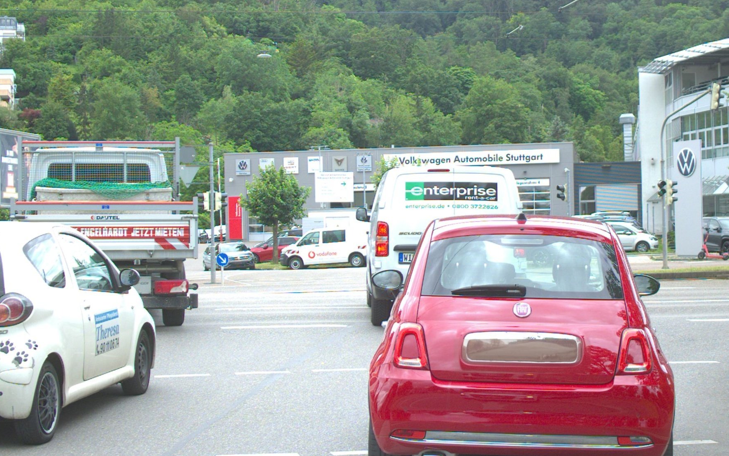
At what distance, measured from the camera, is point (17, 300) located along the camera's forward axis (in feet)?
28.8

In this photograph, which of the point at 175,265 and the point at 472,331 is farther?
the point at 175,265

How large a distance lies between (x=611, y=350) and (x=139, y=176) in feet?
40.6

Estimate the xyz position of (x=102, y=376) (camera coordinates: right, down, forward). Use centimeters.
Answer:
(-188, 105, 1011)

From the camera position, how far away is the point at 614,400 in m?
6.87

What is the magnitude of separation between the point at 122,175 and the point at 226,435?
9312 millimetres

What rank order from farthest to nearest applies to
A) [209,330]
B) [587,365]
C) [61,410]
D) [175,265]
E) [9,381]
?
[175,265] → [209,330] → [61,410] → [9,381] → [587,365]

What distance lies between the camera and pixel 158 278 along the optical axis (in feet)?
53.6

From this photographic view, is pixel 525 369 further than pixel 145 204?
No

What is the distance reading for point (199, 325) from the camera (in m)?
17.9

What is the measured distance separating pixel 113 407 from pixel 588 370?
206 inches

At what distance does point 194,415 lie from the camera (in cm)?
1053

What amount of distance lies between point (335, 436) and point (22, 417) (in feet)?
7.29

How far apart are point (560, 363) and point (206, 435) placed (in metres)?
3.50

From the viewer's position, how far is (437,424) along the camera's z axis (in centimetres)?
686

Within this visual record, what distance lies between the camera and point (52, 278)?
948 cm

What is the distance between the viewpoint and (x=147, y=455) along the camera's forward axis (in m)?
8.83

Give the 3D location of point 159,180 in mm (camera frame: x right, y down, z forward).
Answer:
(-2692, -617, 18559)

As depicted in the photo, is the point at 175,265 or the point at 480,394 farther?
the point at 175,265

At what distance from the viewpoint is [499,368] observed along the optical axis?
693cm

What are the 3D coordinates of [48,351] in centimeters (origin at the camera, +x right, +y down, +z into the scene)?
(-201, 78, 897)

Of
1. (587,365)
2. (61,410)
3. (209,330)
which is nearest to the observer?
(587,365)

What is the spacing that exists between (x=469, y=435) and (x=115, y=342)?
4.19m
